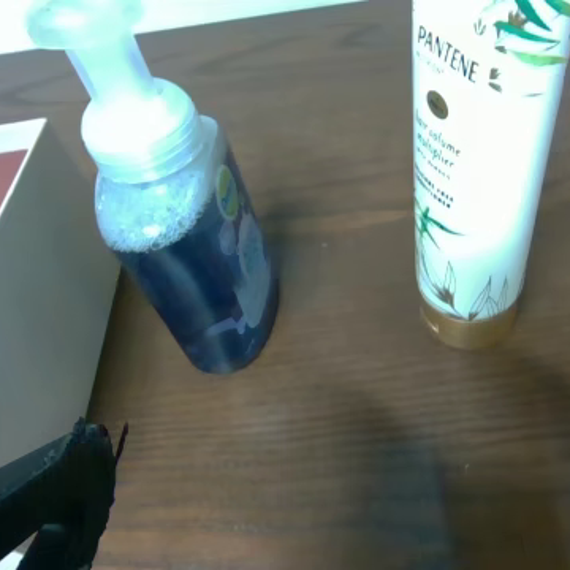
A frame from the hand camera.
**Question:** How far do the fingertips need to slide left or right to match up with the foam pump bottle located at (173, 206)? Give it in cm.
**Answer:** Best guess: 7.1 cm left.

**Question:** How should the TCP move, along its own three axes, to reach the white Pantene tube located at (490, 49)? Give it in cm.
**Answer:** It's 3.4 cm right, 7.1 cm up and 8.1 cm forward in the gripper's frame.

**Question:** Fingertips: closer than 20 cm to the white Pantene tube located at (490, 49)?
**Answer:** yes

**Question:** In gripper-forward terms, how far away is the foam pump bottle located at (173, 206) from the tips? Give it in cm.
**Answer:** Around 11.1 cm to go.

